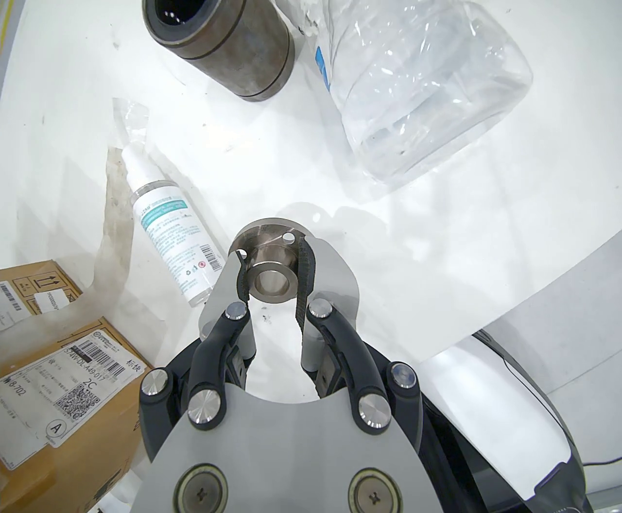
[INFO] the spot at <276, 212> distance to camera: 45.8 centimeters
